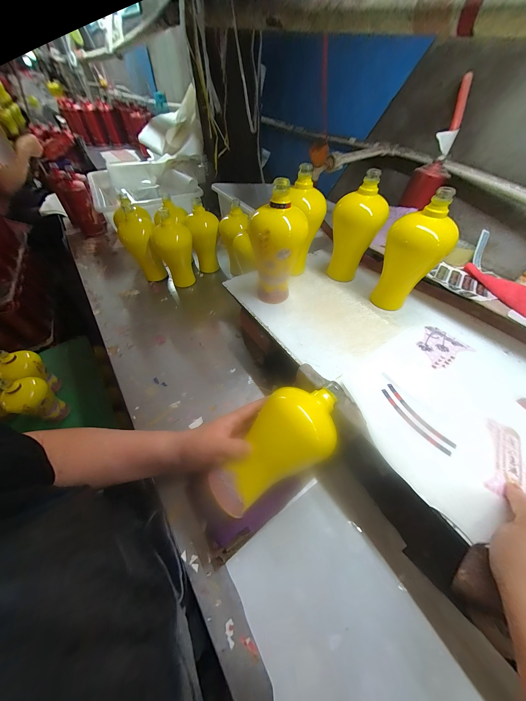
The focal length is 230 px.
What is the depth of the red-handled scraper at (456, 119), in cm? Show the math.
Edge pixels: (473, 74), (438, 148)
Real span ≈ 19.1 cm
Apparent span = √((473 − 438)² + (148 − 74)²) = 82 px
Distance from the camera = focal length × real span ÷ apparent span = 230 × 19.1 ÷ 82 = 53.6 cm
